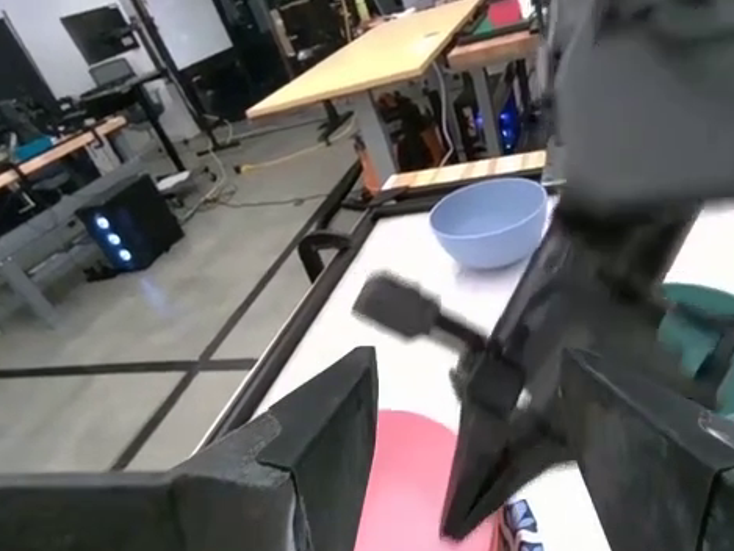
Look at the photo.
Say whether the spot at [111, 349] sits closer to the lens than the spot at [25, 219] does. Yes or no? Yes.
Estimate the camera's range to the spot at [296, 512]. About 0.06 m.
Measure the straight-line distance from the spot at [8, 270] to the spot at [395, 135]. About 2.24 m.
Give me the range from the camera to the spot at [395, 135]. About 2.61 m.
